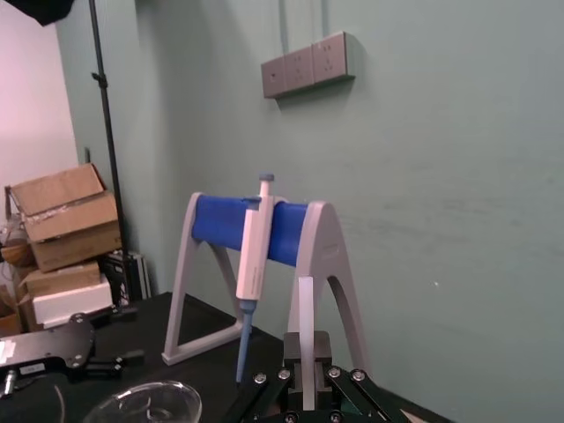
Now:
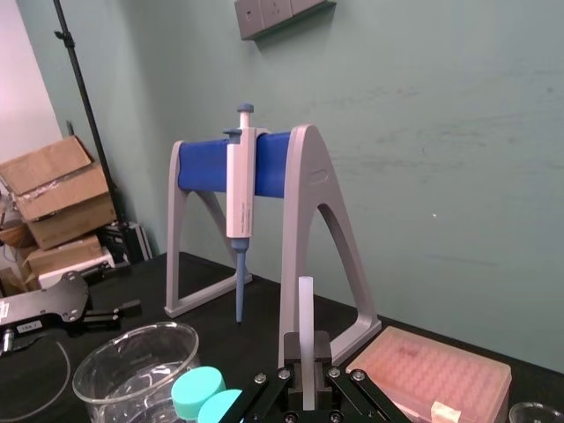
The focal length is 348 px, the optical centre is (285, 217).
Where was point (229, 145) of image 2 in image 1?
[248, 211]
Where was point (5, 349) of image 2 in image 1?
[6, 391]
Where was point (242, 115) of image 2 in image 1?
[263, 183]
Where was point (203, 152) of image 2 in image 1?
[220, 208]
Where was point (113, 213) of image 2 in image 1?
[117, 242]
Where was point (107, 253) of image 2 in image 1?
[105, 281]
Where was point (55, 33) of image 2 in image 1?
[92, 74]
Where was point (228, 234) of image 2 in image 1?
[238, 295]
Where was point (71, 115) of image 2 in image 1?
[91, 143]
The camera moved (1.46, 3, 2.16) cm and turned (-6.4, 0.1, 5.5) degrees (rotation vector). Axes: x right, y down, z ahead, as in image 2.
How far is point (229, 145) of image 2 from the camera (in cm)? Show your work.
Same point in image 1: (248, 211)
Lens distortion: small
With the camera's turn undone = (248, 211) rotated by (6.4, -0.1, -5.5) degrees = (245, 176)
Parallax in y = 176 - 145 = 31 px
Pixels from centre = 176 - 217 = -41 px
Depth = (focal length * move down - pixels from centre * move ahead) / parallax = (348 * 3 - (-41) * 2.16) / 31 = (1044 - (-88.56)) / 31 = 1132.56 / 31 = 36.5 cm
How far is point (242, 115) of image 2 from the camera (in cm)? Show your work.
Same point in image 1: (263, 183)
Lens distortion: small
With the camera's turn undone = (263, 183) rotated by (6.4, -0.1, -5.5) degrees = (257, 146)
Parallax in y = 146 - 115 = 31 px
Pixels from centre = 146 - 217 = -71 px
Depth = (focal length * move down - pixels from centre * move ahead) / parallax = (348 * 3 - (-71) * 2.16) / 31 = (1044 - (-153.36)) / 31 = 1197.36 / 31 = 38.6 cm
